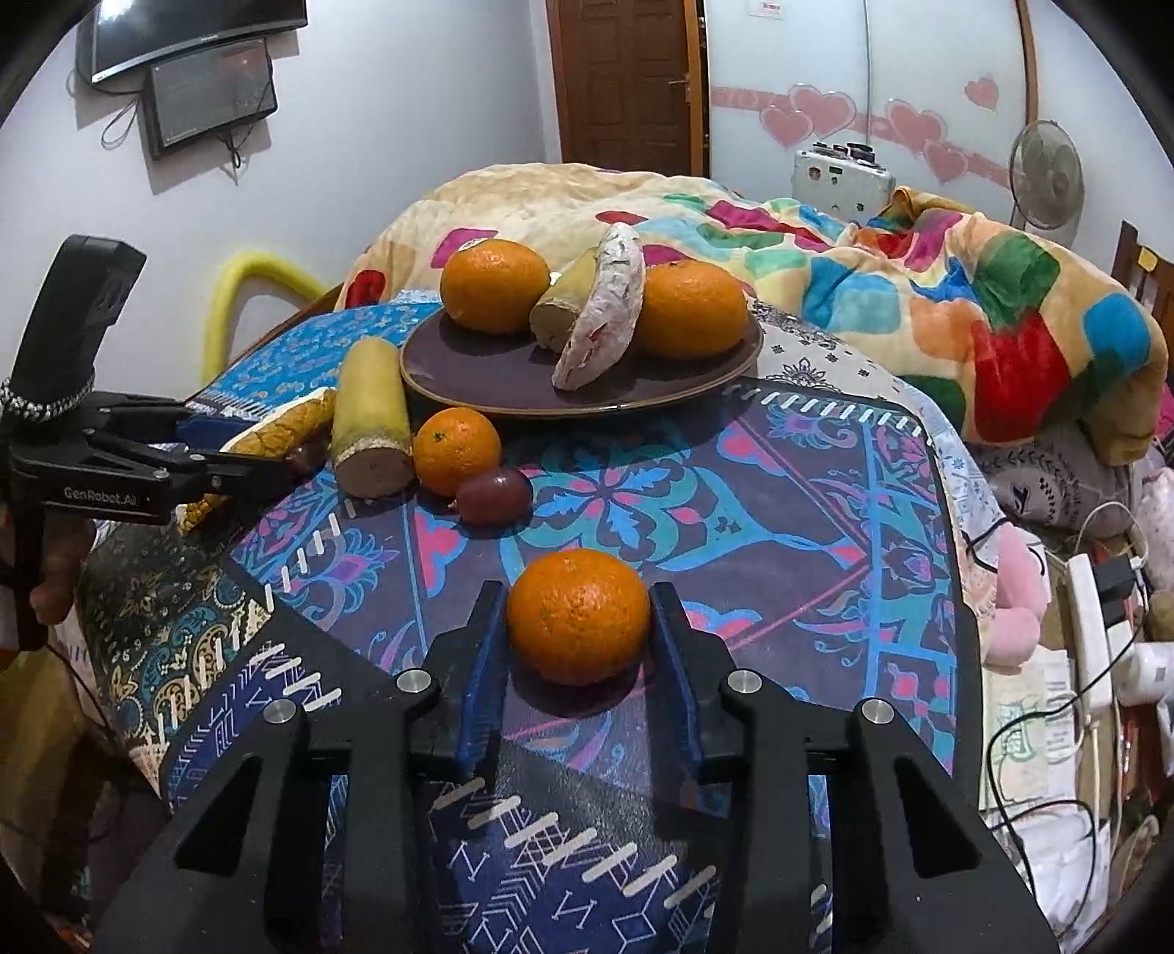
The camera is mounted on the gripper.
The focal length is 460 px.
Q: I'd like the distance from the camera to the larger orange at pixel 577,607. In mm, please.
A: 99 millimeters
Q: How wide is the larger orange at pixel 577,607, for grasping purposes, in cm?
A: 3.4 centimeters
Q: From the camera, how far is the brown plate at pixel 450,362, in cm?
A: 23.7 centimeters
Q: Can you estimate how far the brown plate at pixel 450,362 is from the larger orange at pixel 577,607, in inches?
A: 7.1 inches
